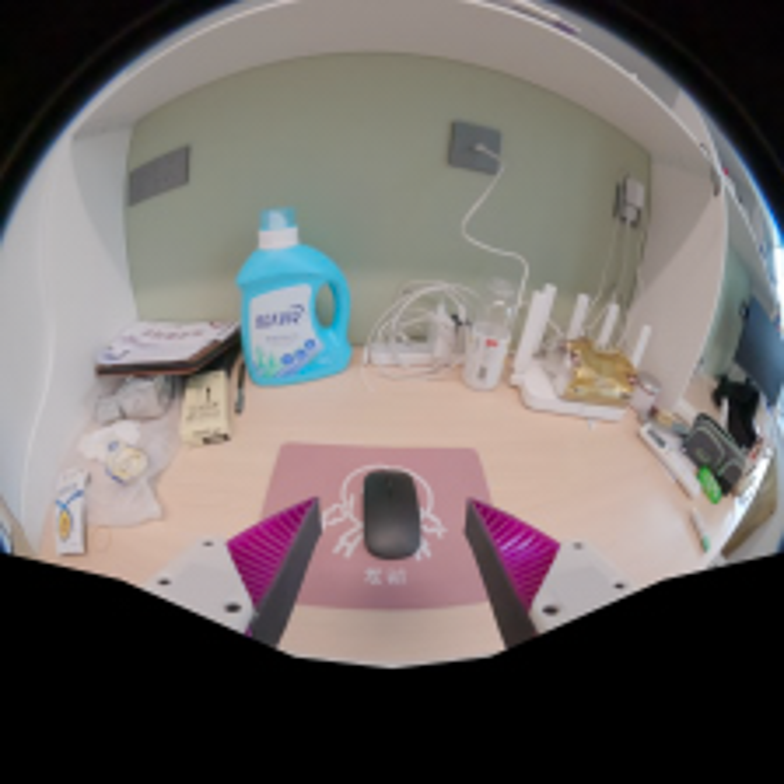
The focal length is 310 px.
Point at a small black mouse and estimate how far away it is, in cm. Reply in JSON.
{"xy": [390, 495], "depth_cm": 31.0}
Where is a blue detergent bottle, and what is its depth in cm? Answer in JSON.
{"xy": [285, 341], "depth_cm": 44.1}
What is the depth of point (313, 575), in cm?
24.9
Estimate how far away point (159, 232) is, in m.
0.404
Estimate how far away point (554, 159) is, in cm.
37.8
